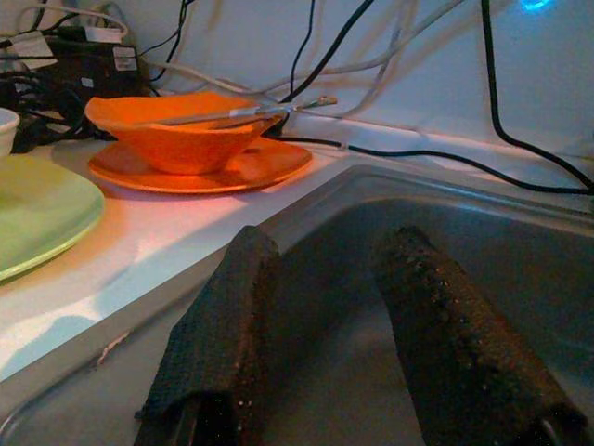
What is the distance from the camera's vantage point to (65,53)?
556 millimetres

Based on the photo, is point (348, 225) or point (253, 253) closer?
point (253, 253)

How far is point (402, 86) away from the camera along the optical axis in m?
0.43

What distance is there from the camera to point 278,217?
30.3cm

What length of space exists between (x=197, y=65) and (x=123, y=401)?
0.54 metres

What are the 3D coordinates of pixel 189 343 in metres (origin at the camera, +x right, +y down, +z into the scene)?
(-0.018, 0.021, 0.062)

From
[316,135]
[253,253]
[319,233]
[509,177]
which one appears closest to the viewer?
[253,253]

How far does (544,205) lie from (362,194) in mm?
169

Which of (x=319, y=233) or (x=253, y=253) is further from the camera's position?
(x=319, y=233)

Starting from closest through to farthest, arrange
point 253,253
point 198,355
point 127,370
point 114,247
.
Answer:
point 198,355, point 253,253, point 127,370, point 114,247

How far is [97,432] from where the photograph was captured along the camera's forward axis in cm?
13.6

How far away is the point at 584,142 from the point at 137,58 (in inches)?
24.42

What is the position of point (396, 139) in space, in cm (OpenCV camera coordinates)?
(12.2, -9.6, 45.1)

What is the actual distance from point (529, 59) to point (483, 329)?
0.39 metres

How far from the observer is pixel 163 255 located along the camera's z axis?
9.68 inches

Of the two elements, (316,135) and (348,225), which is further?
(316,135)

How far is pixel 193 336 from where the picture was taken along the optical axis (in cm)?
6.3

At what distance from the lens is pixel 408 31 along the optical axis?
0.40 meters

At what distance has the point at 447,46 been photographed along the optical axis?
1.279 ft

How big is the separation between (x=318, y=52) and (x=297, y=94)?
0.06 meters

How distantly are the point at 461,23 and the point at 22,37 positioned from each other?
0.60 meters

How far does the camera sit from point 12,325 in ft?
0.60

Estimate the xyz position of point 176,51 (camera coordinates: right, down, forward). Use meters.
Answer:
(-0.190, -0.267, 0.593)
